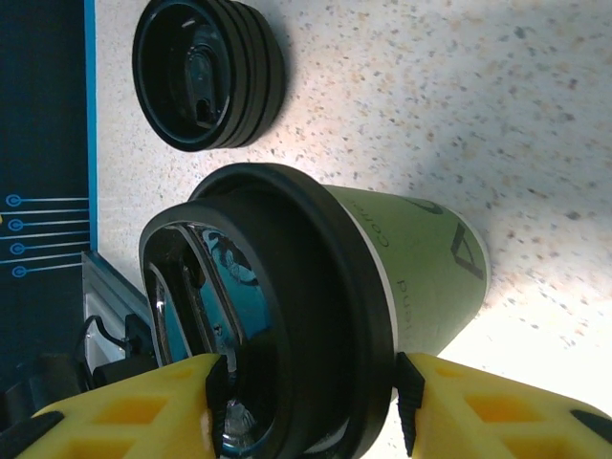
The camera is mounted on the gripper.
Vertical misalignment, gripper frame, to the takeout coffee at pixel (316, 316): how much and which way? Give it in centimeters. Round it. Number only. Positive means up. 2
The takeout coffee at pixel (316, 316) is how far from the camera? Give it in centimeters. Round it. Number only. 8
